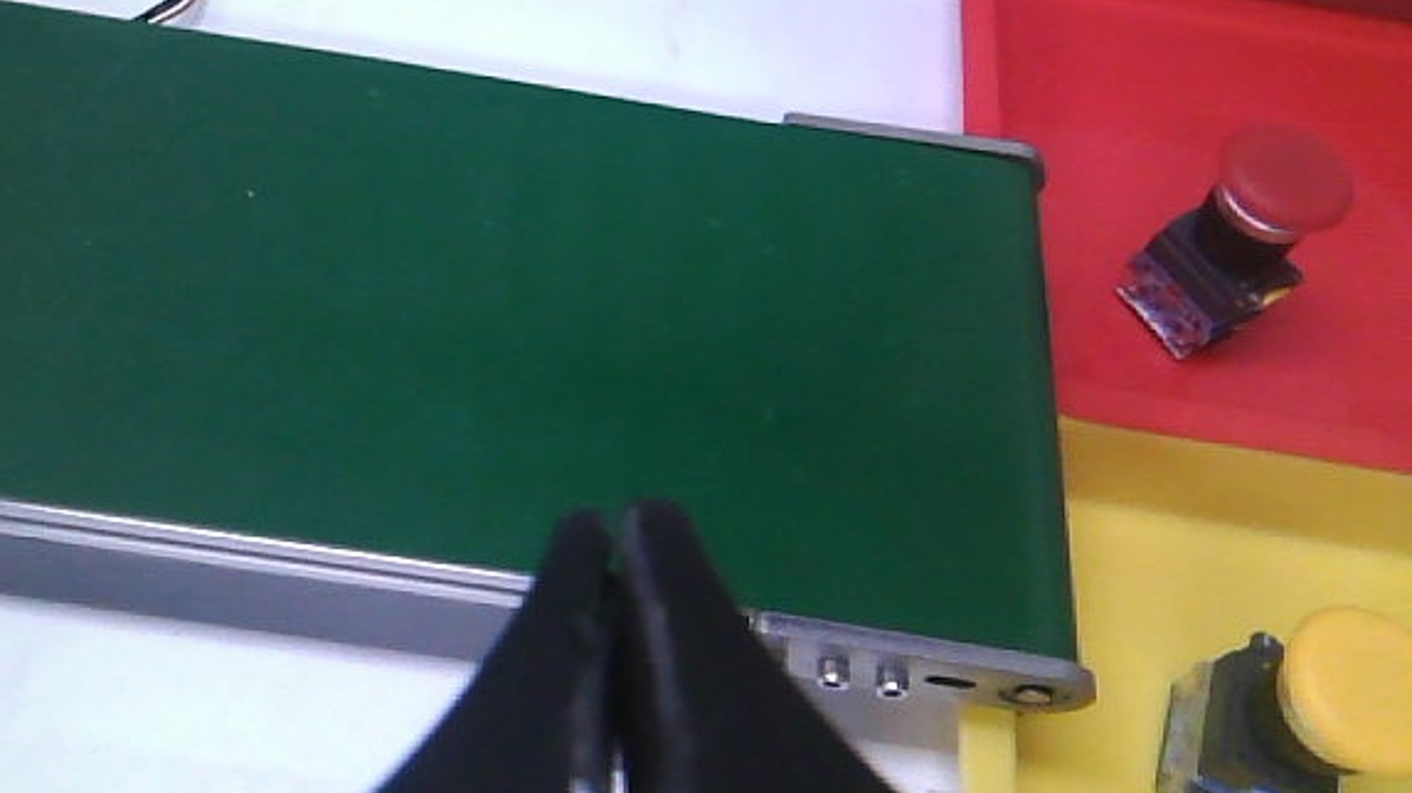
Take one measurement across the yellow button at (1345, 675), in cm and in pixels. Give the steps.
Actual span ≈ 3.5 cm
Edge pixels: (1345, 609), (1345, 767)
Apparent span = 767 − 609 = 158 px
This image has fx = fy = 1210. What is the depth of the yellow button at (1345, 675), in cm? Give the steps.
Depth = focal length × actual span ÷ apparent span = 1210 × 3.5 ÷ 158 = 26.8 cm
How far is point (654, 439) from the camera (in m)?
0.299
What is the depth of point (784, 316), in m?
0.322
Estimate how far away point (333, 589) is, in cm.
28.8
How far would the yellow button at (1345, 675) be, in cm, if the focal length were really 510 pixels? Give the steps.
Depth = focal length × actual span ÷ apparent span = 510 × 3.5 ÷ 158 = 11.3 cm
